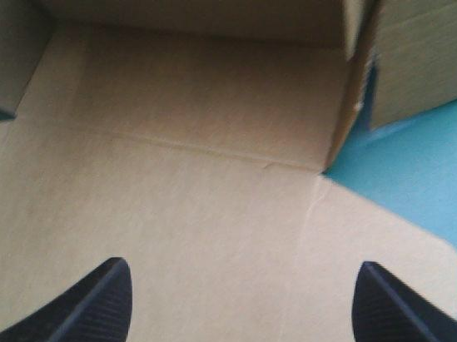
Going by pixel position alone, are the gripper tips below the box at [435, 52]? yes
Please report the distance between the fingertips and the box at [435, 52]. 6.6 in
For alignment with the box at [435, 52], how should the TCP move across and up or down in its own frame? right 3.9 in / up 2.3 in
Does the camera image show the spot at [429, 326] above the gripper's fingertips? no
